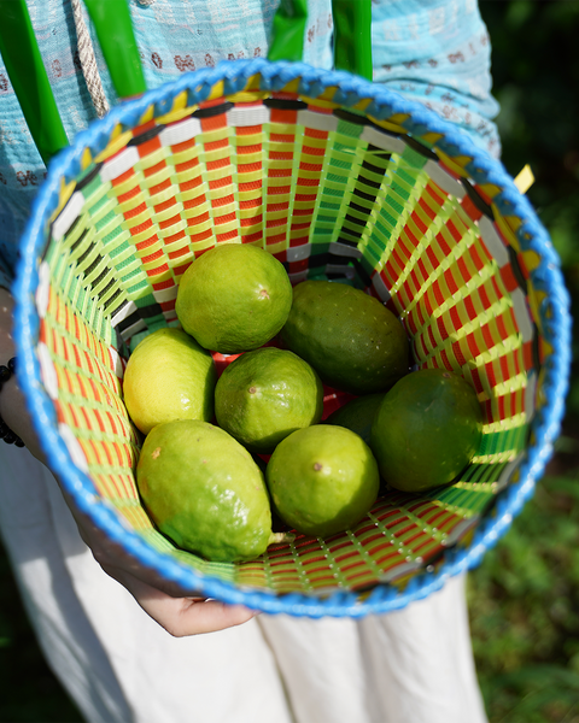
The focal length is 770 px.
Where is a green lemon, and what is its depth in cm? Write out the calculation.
Position in the image: (204, 492)
Edge pixels: (152, 430), (259, 554)
Apparent span = √((259 − 152)² + (554 − 430)²) = 164 px
Actual span ≈ 8.3 cm
Depth = focal length × actual span ÷ apparent span = 770 × 8.3 ÷ 164 = 39.0 cm
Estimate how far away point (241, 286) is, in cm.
42.9
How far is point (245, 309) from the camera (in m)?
0.436
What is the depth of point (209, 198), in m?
0.435
